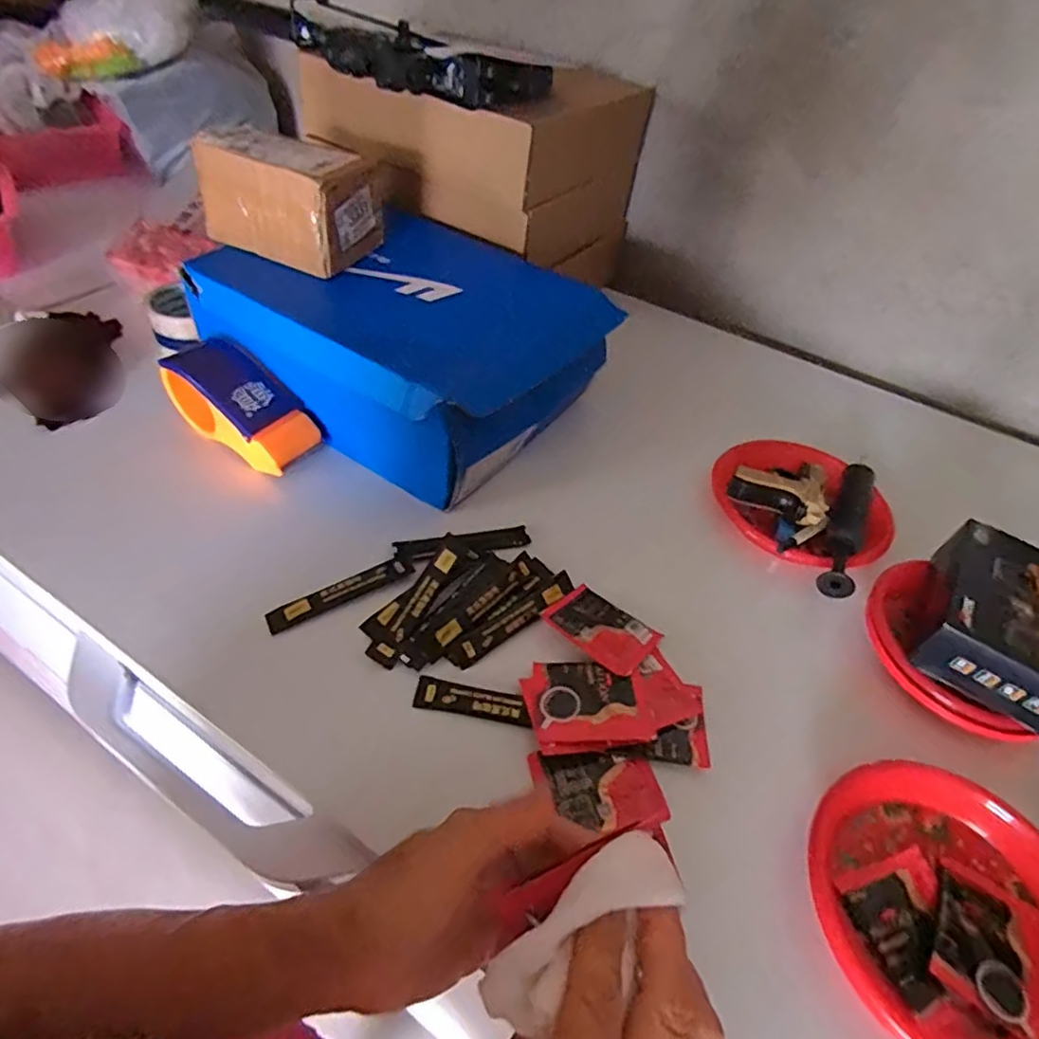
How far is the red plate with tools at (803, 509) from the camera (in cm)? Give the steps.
Endpoints: (730, 448), (880, 557)
Real size ≈ 17.3 cm
Size in the image = √((880 − 730)² + (557 − 448)²) = 185 px
Focal length ≈ 620 px
Distance = focal length × real size ÷ size in the image = 620 × 17.3 ÷ 185 = 58.0 cm
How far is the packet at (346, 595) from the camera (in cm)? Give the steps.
Endpoints: (267, 627), (413, 563)
Real size ≈ 12.5 cm
Size in the image = √((413 − 267)² + (627 − 563)²) = 159 px
Distance = focal length × real size ÷ size in the image = 620 × 12.5 ÷ 159 = 48.7 cm
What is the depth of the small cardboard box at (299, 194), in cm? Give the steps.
Endpoints: (194, 168), (384, 229)
Real size ≈ 19.4 cm
Size in the image = √((384 − 194)² + (229 − 168)²) = 200 px
Distance = focal length × real size ÷ size in the image = 620 × 19.4 ÷ 200 = 60.1 cm
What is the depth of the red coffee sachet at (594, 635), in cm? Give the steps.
Endpoints: (555, 602), (645, 658)
Real size ≈ 8.2 cm
Size in the image = √((645 − 555)² + (658 − 602)²) = 106 px
Distance = focal length × real size ÷ size in the image = 620 × 8.2 ÷ 106 = 48.0 cm
